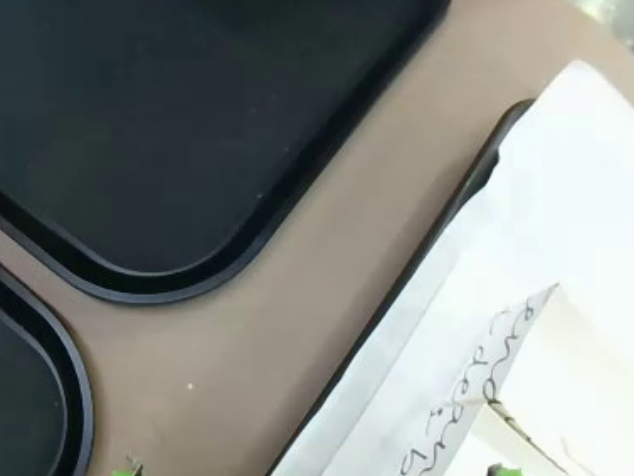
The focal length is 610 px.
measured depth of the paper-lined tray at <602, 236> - 26 cm
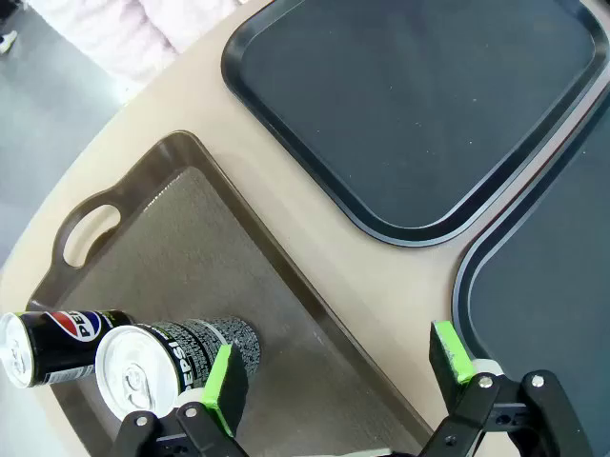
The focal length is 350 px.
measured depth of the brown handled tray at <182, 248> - 27 cm
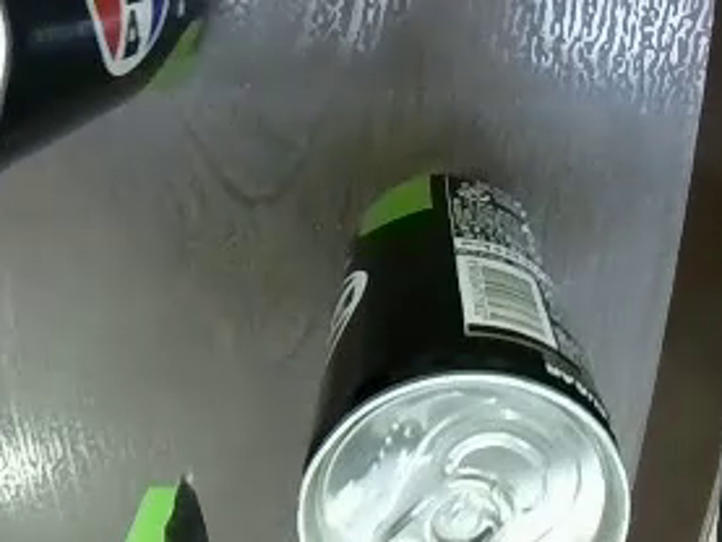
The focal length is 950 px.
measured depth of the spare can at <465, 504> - 14 cm
